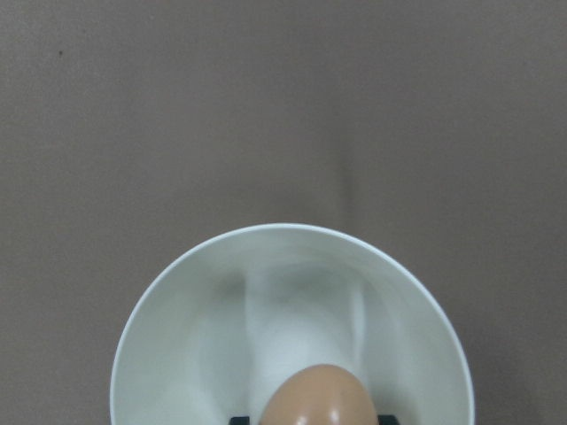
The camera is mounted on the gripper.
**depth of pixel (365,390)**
I'd say 16.5 cm.

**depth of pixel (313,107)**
I'd say 18.4 cm.

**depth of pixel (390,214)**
I'd say 18.0 cm.

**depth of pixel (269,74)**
I'd say 18.7 cm.

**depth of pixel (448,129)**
I'd say 17.8 cm.

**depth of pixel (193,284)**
I'd say 16.9 cm.

